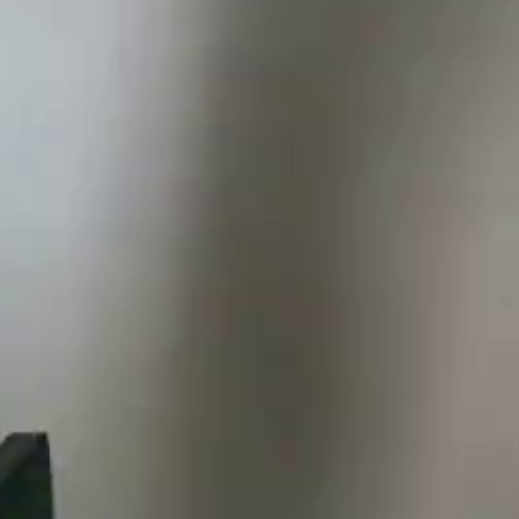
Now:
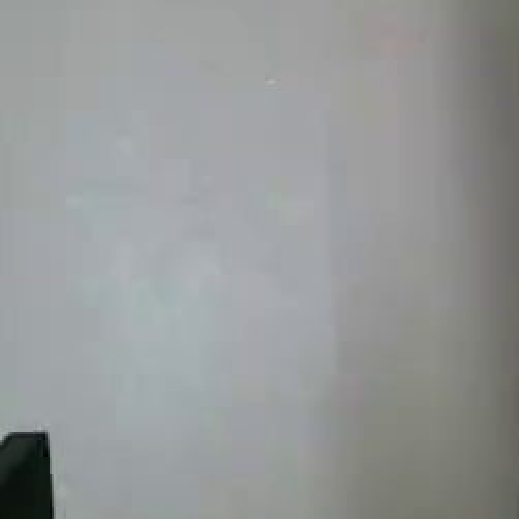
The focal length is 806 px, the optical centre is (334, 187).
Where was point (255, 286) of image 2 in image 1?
out of view
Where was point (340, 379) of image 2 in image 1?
out of view
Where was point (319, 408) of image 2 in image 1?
out of view
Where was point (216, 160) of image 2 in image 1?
out of view
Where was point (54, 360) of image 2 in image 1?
out of view
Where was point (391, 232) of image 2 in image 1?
out of view
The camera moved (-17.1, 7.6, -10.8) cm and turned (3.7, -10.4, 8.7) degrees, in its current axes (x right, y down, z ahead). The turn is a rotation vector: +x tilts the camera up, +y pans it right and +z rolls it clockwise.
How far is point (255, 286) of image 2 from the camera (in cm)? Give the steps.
Match in image 1: out of view, so can't triangulate
Depth ≈ 58.3 cm
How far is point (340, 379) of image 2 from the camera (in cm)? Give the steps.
Match in image 1: out of view, so can't triangulate
Depth ≈ 59.2 cm
